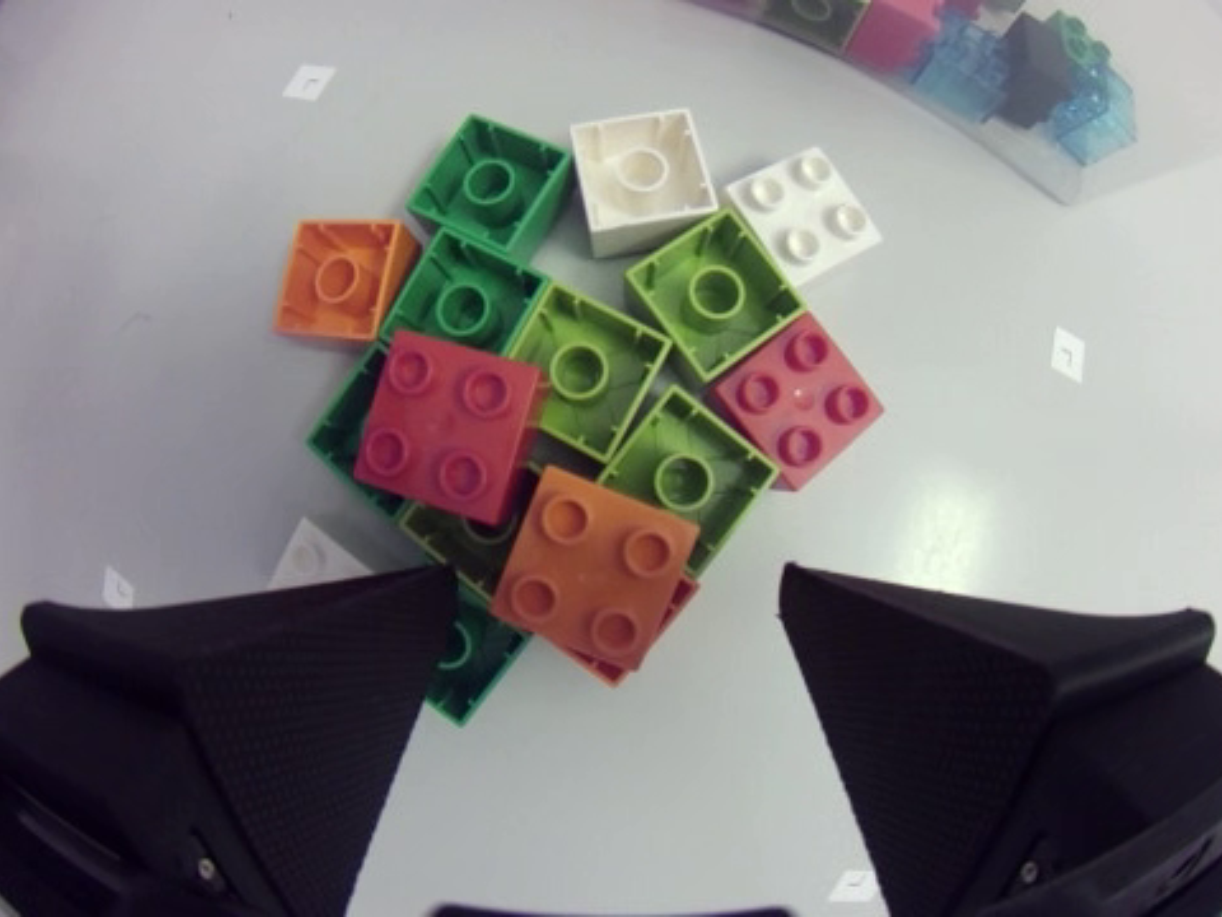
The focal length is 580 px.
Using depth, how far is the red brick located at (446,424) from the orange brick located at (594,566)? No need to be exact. 4cm
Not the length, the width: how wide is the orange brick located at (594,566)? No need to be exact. 3cm
